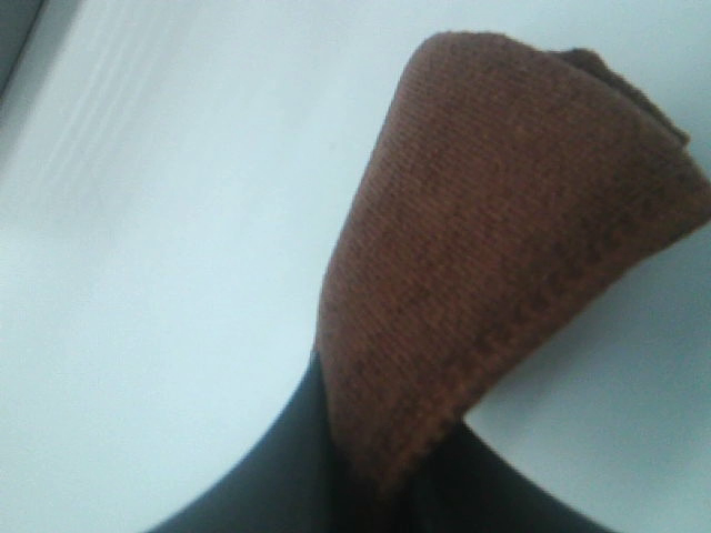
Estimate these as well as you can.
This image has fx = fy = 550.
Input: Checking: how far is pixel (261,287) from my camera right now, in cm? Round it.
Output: 29 centimetres.
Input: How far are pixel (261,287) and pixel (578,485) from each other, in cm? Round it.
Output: 17 centimetres.
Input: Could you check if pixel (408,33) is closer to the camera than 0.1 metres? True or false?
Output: False.
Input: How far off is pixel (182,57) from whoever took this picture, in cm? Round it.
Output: 32 centimetres.
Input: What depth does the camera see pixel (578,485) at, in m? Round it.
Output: 0.23 metres.
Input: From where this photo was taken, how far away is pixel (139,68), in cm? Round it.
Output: 34 centimetres.
